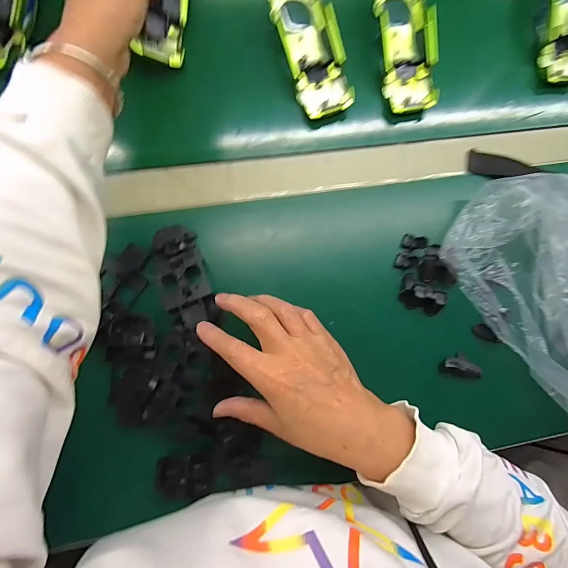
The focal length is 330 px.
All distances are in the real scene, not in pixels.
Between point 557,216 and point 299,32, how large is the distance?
32.2 centimetres

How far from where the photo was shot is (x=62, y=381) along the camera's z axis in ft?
0.697

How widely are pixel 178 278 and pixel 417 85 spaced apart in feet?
1.089

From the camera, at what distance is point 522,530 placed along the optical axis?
228mm

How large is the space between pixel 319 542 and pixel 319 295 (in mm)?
203

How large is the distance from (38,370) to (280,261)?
0.683 feet

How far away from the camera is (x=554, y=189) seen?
10.91 inches

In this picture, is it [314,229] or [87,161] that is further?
[314,229]

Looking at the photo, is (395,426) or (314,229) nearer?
(395,426)

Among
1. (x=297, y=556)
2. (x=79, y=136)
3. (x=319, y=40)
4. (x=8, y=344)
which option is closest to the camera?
(x=8, y=344)

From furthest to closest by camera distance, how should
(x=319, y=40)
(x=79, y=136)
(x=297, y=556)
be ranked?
(x=319, y=40)
(x=79, y=136)
(x=297, y=556)

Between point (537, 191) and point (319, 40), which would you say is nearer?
point (537, 191)

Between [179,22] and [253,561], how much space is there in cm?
46.3

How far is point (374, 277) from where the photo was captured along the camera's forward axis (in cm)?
34.3

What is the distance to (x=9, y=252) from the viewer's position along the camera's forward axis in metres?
0.198

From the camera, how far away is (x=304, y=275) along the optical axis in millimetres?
344

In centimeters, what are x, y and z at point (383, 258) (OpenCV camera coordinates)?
(10.9, -2.8, 34.4)

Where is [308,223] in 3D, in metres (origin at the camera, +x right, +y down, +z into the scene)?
(0.029, -0.064, 0.345)

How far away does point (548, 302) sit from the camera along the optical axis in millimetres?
313

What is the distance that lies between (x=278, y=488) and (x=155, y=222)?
0.274 m

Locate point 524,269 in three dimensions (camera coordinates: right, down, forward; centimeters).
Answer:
(26.2, -1.6, 33.1)

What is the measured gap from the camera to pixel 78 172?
0.764 feet

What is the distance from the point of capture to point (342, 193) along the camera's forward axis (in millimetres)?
349
